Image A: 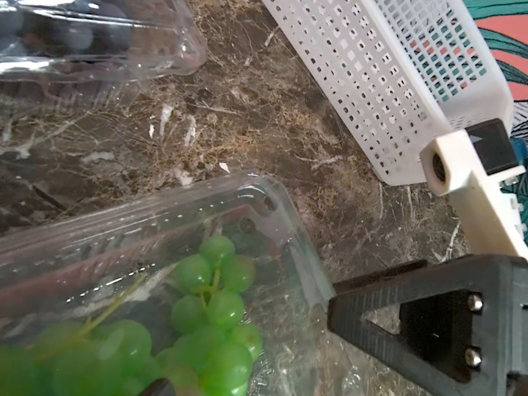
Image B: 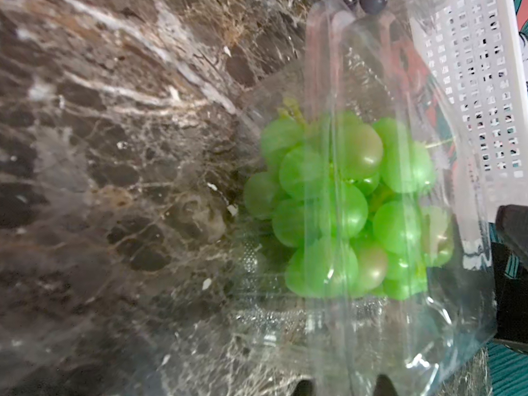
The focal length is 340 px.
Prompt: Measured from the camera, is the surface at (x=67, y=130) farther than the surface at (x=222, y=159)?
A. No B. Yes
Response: A

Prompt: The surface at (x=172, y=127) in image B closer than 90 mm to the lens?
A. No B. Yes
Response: A

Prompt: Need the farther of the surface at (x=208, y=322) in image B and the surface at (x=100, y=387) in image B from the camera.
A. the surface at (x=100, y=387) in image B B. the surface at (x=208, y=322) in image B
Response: B

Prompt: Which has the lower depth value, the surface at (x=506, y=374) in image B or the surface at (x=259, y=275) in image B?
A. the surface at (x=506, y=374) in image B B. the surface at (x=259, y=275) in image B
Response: B

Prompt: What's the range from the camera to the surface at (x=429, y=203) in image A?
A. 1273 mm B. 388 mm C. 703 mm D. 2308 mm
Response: B

